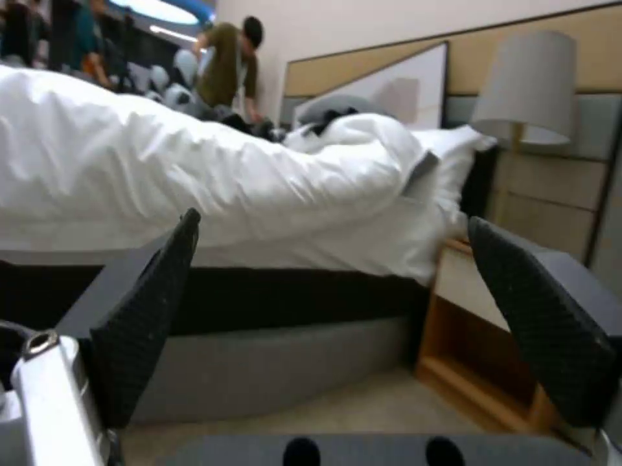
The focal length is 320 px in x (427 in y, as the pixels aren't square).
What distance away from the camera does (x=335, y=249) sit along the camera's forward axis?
90.1cm

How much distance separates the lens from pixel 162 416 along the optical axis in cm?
71.1

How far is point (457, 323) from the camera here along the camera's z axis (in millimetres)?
1334

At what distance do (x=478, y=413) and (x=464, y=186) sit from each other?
72.2 centimetres

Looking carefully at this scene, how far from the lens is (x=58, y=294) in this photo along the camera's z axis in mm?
580

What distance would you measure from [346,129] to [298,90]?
151.7 centimetres

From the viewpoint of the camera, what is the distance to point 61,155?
500 mm

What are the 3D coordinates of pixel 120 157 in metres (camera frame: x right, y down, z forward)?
(-0.333, -0.099, 0.547)

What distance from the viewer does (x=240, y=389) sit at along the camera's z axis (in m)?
0.791

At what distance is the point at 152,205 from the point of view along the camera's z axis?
0.582 metres

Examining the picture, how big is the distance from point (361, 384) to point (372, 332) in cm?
13.3

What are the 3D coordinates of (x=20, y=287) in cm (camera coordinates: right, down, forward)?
(-51.1, 7.2, 54.7)

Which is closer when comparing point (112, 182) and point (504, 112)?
point (112, 182)

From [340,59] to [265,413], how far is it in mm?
1830

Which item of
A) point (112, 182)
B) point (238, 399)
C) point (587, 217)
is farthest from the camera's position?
point (587, 217)

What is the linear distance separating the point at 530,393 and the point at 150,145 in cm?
135.2

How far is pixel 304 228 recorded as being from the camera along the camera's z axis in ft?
2.569

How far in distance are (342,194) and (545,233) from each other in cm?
87.4

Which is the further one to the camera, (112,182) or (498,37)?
(498,37)

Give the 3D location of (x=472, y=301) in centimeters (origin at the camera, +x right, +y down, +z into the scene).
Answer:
(55.0, 17.7, 108.0)

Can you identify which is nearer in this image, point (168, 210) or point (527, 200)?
point (168, 210)

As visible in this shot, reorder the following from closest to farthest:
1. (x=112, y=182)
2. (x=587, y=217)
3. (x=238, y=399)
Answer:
(x=112, y=182) < (x=238, y=399) < (x=587, y=217)

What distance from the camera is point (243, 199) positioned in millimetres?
657
